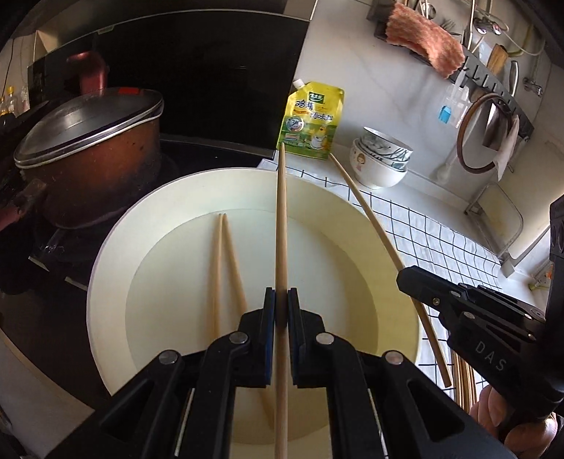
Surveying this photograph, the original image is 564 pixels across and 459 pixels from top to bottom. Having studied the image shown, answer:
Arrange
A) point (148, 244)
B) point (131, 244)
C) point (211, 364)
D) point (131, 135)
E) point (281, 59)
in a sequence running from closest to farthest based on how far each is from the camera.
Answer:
point (211, 364) < point (131, 135) < point (131, 244) < point (148, 244) < point (281, 59)

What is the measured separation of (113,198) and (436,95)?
652 mm

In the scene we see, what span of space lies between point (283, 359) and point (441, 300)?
0.100 m

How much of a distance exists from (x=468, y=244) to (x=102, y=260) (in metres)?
0.657

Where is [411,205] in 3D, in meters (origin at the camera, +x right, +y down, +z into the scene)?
(0.318, -0.060, 0.483)

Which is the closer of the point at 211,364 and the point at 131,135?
the point at 211,364

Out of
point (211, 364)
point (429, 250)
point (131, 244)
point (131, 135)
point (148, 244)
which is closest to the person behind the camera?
point (211, 364)

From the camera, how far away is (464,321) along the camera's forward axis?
0.075 meters

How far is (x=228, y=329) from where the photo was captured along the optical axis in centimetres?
18.1

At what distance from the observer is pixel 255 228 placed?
270 mm

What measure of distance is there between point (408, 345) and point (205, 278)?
0.205 m

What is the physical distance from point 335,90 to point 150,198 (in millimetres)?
436

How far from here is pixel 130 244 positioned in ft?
0.587

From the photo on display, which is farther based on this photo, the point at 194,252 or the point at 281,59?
the point at 281,59

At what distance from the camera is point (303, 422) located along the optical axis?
0.134 m

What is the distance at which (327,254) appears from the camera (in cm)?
27.0

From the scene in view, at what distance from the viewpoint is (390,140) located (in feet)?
1.456

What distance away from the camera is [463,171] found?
500 millimetres

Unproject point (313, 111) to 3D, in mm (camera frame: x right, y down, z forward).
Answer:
(71, -262, 450)

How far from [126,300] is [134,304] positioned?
0.010m

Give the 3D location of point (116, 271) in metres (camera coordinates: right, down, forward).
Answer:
(-0.146, 0.035, 0.157)

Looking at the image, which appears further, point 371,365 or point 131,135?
point 131,135

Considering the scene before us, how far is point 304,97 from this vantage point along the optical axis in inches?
16.81
